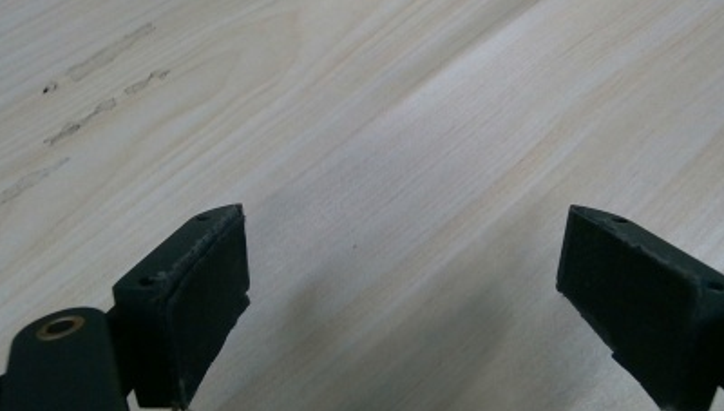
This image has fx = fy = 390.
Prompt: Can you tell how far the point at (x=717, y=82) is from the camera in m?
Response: Approximately 0.142m.

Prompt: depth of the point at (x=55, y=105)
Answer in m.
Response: Approximately 0.155m.

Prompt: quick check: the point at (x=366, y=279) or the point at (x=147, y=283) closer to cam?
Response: The point at (x=147, y=283).

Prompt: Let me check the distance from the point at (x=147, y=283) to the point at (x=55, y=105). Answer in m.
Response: Approximately 0.134m.

